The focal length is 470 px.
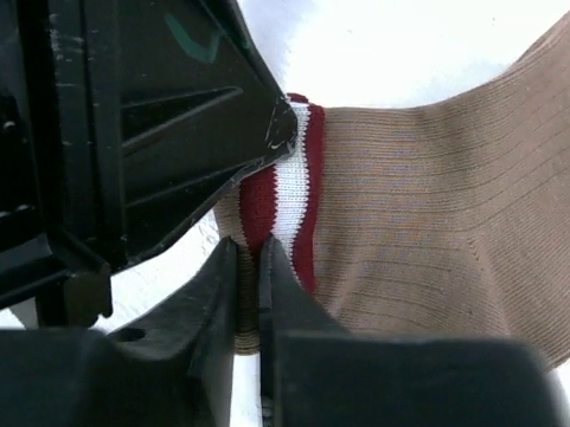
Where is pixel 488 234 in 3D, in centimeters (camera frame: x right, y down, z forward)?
(6.6, 0.7, 15.5)

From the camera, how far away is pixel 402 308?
15.7cm

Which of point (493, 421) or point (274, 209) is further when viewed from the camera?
point (274, 209)

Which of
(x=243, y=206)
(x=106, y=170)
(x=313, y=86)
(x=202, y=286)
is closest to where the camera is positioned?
(x=106, y=170)

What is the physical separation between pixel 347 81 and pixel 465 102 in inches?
1.54

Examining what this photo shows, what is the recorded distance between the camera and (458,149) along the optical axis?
0.154 metres

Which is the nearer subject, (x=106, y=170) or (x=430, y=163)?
(x=106, y=170)

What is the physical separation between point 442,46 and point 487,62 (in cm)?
1.6

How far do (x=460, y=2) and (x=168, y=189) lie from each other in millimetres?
119

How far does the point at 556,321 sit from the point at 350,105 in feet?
0.316

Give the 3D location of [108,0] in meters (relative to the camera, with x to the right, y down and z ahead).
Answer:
(-0.023, -0.028, 0.058)

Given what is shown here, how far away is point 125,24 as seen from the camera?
7.8 centimetres

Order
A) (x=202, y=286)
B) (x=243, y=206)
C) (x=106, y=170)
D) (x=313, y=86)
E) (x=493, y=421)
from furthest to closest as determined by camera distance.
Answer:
(x=313, y=86), (x=243, y=206), (x=202, y=286), (x=106, y=170), (x=493, y=421)

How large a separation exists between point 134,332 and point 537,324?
13.2 cm

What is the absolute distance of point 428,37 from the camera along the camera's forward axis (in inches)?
6.13

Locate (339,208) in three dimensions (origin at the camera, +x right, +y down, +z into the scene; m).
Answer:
(0.018, -0.002, 0.156)

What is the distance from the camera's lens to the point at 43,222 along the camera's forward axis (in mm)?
59

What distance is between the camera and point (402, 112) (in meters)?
0.156

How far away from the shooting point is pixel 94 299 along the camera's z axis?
2.47 inches

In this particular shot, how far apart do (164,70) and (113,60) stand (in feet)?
0.090

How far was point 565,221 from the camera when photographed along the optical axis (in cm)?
15.4

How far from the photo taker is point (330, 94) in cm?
16.0

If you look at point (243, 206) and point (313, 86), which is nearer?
point (243, 206)
